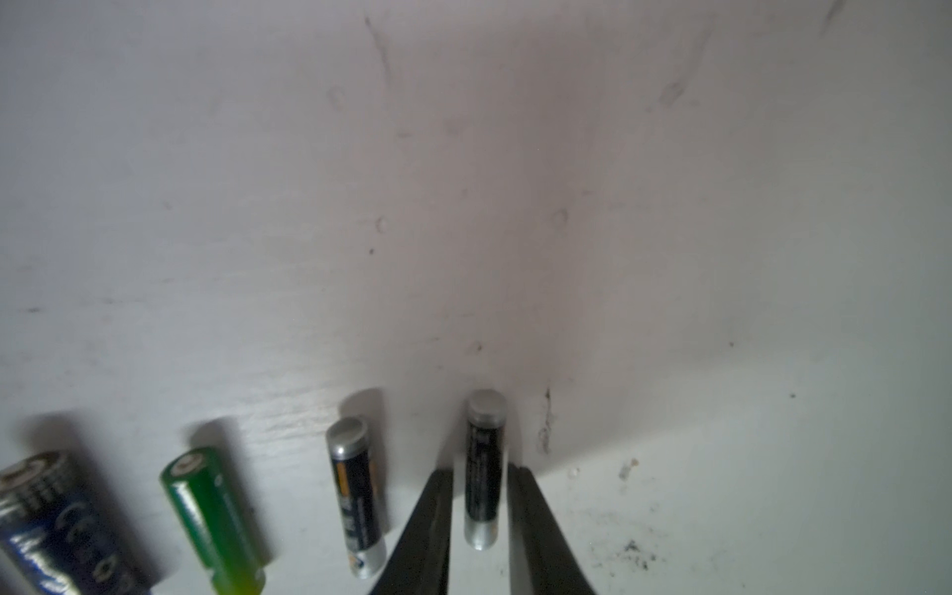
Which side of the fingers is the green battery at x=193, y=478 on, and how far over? Estimate: 6.3 centimeters left.
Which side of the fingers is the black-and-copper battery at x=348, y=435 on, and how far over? Estimate: 3.0 centimeters left.
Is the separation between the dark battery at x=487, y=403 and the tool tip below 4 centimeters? yes
